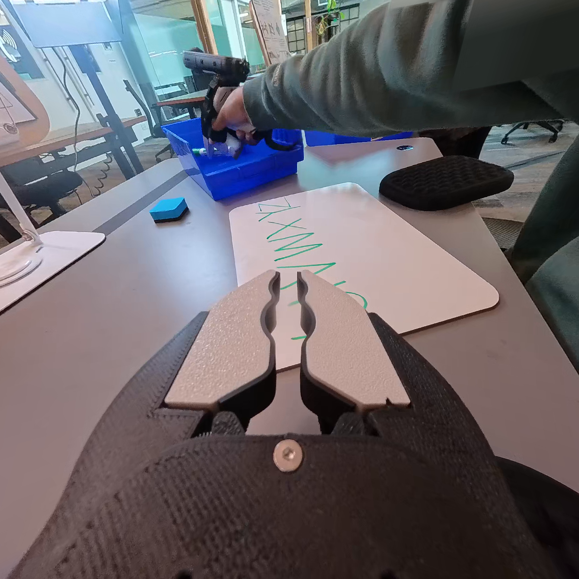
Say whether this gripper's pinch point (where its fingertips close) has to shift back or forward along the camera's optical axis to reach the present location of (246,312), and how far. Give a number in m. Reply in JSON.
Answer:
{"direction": "back", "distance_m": 0.049}

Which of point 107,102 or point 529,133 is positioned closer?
point 107,102

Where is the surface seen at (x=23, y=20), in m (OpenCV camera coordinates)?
(-0.553, -0.558, 0.504)

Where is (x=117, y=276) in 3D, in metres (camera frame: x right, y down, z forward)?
(-0.226, -0.017, 0.319)

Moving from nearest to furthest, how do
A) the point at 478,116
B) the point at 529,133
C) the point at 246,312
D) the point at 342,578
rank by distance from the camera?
the point at 342,578
the point at 246,312
the point at 478,116
the point at 529,133

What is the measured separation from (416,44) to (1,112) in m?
0.496

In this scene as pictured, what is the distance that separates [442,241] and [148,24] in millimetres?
7059

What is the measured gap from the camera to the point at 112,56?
170.31 inches

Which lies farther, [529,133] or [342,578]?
[529,133]

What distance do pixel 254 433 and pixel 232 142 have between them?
1.767 feet

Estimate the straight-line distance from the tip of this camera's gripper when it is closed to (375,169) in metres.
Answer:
0.429

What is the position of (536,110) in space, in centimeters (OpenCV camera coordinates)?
(25.8, -18.8, 25.4)

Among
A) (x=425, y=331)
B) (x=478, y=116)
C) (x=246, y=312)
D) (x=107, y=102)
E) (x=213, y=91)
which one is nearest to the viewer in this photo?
(x=246, y=312)

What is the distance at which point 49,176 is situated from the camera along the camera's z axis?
72.96 inches

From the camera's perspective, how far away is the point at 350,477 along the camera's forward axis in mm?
47

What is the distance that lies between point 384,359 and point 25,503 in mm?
233

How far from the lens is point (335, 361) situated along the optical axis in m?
0.075

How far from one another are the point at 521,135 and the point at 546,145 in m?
0.434

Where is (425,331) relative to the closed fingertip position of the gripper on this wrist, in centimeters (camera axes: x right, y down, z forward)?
(11.3, 4.4, 5.7)

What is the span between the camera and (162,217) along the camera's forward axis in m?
0.419

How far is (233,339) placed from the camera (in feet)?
0.271

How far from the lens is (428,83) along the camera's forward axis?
26.1 centimetres

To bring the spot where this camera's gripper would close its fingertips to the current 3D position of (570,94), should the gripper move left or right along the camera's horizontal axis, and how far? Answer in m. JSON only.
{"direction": "right", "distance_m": 0.249}

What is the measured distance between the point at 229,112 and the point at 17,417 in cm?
49.4

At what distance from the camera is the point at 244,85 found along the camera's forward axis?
15.59 inches

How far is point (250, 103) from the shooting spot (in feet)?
1.314

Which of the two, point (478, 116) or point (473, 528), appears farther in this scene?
point (478, 116)
